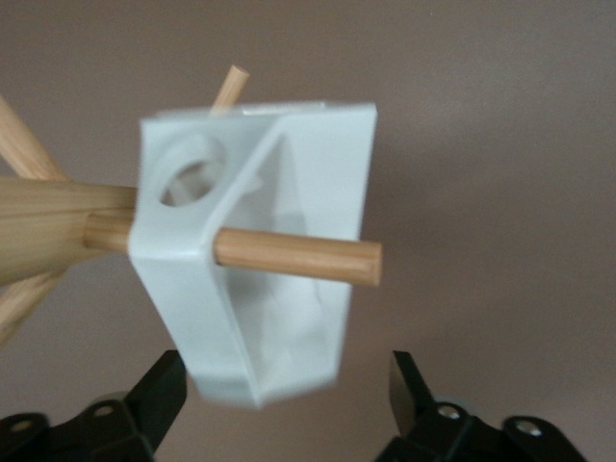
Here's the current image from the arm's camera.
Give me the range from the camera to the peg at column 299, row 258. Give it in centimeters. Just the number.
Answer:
8.0
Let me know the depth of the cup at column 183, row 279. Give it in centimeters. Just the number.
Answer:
9.0
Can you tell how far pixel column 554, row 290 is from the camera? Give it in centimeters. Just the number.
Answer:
39.4
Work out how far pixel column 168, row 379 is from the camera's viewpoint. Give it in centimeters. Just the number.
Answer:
13.6
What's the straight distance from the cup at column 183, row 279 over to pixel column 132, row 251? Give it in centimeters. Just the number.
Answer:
1.3
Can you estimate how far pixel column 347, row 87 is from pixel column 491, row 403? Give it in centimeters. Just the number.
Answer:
36.4
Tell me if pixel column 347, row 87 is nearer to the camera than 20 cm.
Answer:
no
